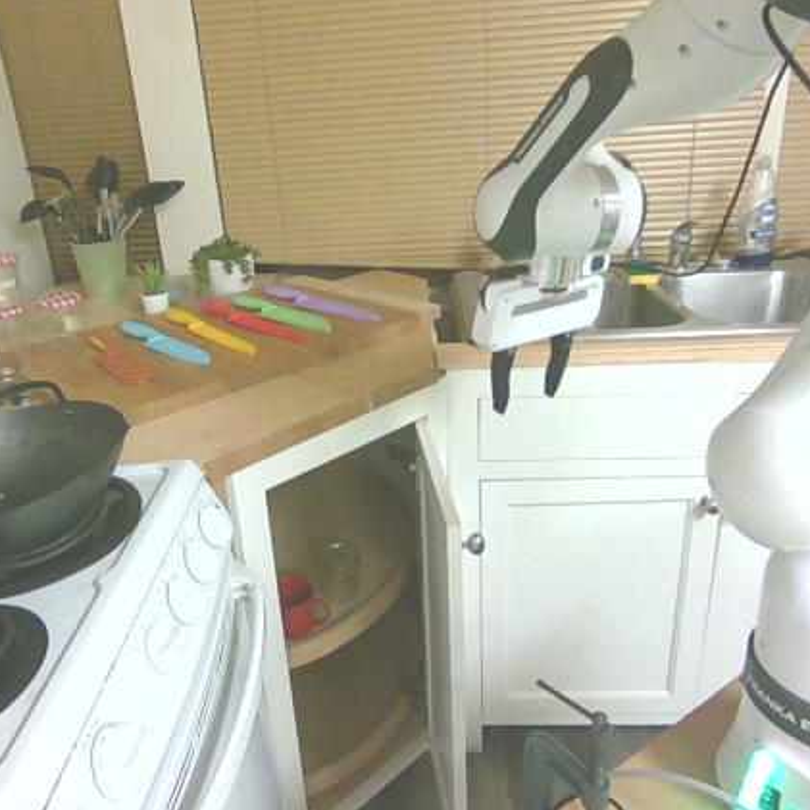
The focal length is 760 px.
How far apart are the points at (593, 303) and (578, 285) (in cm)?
5.8
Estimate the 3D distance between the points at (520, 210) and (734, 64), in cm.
22.3
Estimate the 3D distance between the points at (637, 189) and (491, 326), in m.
0.218
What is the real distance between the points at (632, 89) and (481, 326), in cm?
34.4
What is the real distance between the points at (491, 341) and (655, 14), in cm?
39.5
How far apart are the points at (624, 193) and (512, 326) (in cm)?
20.5
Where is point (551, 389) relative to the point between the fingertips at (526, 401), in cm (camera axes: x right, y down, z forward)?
3.6, -1.5, 1.1
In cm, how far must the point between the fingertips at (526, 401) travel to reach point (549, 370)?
5.3
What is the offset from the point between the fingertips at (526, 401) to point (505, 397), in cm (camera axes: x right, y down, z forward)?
-3.7, -0.6, -4.3
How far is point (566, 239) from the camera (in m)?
0.783
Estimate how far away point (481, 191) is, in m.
0.802
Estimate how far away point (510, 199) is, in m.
0.754
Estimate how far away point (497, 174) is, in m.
0.778
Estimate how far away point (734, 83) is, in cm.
59.9
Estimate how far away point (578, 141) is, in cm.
67.3
